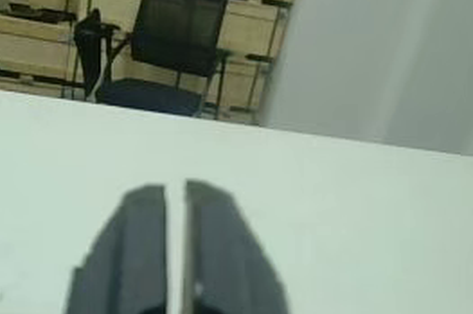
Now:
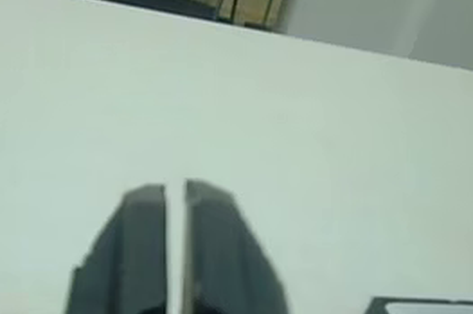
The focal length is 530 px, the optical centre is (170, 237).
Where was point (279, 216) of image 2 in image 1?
hidden
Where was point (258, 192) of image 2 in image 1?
hidden
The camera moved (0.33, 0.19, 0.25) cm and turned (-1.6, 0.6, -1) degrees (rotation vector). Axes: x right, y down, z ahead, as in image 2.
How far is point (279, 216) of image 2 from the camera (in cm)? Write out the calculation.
In image 1: hidden, so can't triangulate
Depth by eye ≈ 32.2 cm
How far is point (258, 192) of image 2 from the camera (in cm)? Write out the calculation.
In image 1: hidden, so can't triangulate
Depth by eye ≈ 34.3 cm
